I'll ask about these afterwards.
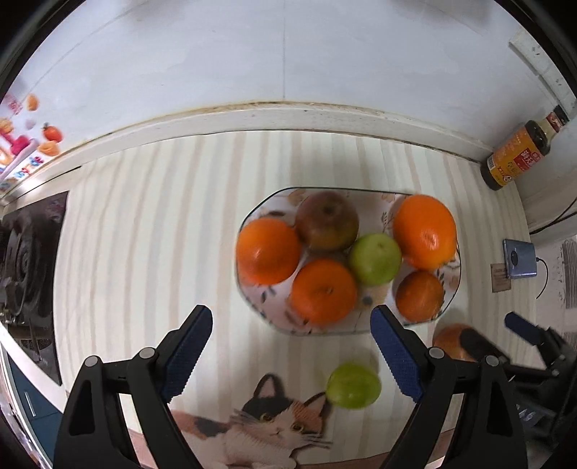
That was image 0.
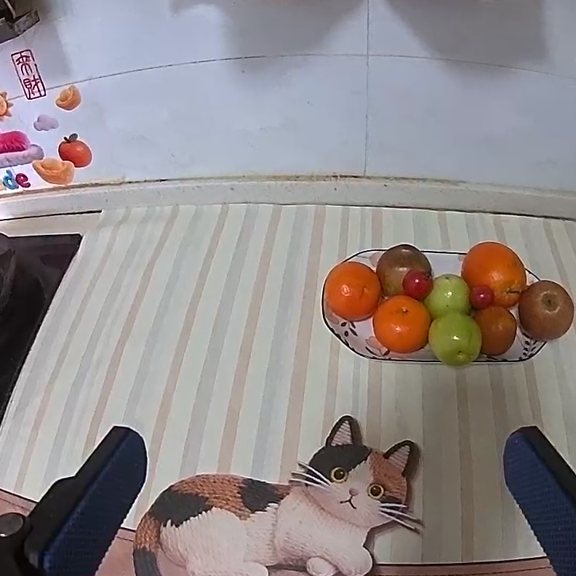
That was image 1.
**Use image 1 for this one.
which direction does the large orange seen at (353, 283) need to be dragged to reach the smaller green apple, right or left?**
Right

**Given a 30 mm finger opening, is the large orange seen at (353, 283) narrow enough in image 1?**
No

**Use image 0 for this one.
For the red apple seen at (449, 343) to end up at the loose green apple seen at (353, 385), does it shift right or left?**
Left

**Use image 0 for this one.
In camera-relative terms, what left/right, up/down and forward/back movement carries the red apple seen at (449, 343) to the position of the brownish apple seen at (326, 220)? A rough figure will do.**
154 mm left, then 137 mm up, then 4 mm forward

